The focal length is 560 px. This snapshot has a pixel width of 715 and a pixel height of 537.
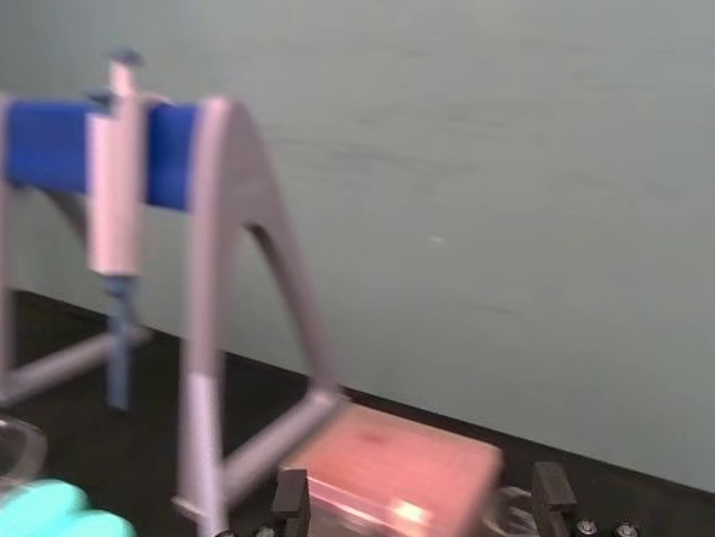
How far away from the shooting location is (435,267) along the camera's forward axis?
0.76 m

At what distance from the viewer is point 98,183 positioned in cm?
37.5

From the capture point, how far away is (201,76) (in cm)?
86.4

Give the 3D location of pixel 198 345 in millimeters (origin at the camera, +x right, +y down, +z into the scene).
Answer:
(-102, 50, 365)

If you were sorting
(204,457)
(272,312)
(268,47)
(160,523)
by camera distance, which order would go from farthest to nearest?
(272,312) > (268,47) > (160,523) > (204,457)

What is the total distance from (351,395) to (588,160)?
0.36m

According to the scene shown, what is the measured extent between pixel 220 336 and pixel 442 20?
1.524 feet

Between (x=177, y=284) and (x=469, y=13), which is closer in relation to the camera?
(x=469, y=13)

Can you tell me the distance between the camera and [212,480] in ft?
0.78

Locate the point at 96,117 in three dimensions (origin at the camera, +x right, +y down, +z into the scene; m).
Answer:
(-0.164, -0.095, 0.365)

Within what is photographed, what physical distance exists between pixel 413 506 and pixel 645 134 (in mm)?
457

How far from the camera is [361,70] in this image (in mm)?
718

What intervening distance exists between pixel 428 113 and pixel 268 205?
0.37 meters

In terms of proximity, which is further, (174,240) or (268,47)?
(174,240)

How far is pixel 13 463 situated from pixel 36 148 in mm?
276

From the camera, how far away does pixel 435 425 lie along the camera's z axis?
46.8 centimetres

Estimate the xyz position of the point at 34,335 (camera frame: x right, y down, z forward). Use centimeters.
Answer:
(-38.8, 8.1, 69.1)

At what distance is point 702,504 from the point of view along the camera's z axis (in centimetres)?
36.3

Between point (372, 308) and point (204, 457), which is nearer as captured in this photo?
point (204, 457)

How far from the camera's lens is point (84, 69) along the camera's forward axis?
1.00 metres

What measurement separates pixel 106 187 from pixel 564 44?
47.0 centimetres

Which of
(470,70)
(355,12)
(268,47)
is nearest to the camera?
(470,70)

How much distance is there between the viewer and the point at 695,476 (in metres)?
0.65
